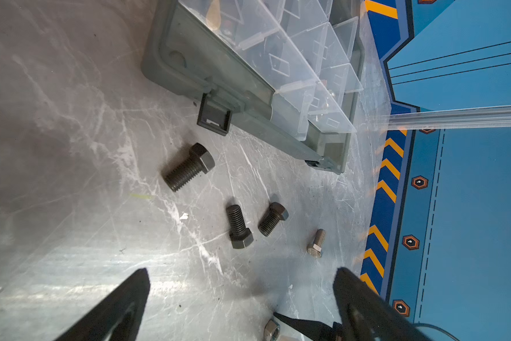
> If this image were spun half a turn, would the gripper appear left of the silver bolt near [316, 242]?
no
> To separate the silver bolt near [316, 242] from the gripper, is it good advice to move the silver bolt near [316, 242] toward the camera image's right?
yes
